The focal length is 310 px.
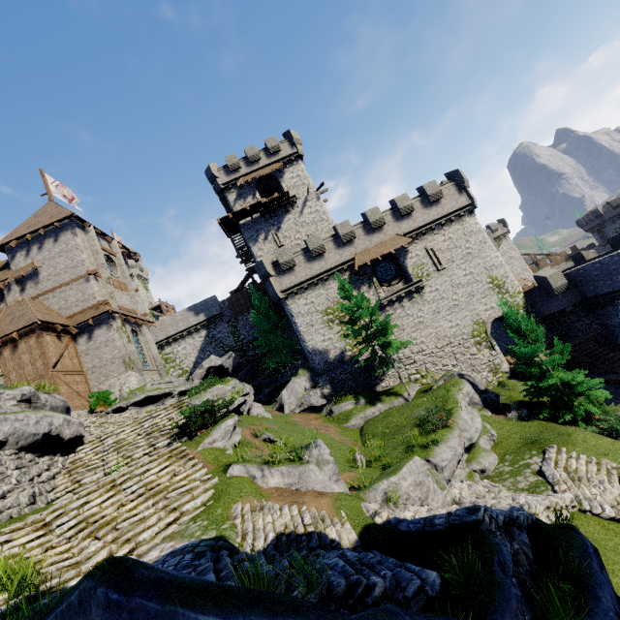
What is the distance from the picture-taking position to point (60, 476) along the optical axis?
40.6ft

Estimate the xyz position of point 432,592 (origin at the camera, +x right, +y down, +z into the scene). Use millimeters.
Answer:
(2041, 4704, 5164)

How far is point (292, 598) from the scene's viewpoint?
3.65 metres

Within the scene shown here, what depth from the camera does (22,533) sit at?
25.5 feet

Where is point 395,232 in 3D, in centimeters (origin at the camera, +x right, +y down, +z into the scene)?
(784, -713, 2836)

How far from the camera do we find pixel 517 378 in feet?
83.4

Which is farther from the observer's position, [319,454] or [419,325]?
[419,325]

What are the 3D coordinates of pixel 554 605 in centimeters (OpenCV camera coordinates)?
(465, 562, 589)

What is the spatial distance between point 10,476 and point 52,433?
6.72 ft

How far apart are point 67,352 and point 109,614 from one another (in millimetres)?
25597

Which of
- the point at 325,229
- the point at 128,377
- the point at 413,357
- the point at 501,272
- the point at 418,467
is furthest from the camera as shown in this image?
the point at 325,229

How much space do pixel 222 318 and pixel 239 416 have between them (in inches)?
929

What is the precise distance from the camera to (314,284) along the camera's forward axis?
1102 inches

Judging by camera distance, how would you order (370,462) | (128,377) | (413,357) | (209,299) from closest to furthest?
(370,462) < (128,377) < (413,357) < (209,299)

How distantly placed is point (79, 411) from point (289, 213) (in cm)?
2638

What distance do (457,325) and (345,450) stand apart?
53.6 feet

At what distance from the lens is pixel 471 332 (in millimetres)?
26891

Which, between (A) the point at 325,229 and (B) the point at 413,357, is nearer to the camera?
(B) the point at 413,357

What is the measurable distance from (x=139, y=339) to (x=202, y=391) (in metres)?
15.2

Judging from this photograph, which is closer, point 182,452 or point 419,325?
point 182,452

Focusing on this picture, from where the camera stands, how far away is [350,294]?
23812mm

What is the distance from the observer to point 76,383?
2228 cm

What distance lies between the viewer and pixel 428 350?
86.1ft
